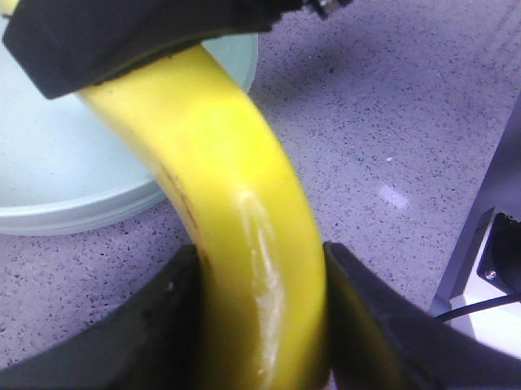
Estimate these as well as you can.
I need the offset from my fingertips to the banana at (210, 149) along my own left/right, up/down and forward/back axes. 1.2 cm left, 4.5 cm up and 0.7 cm back.
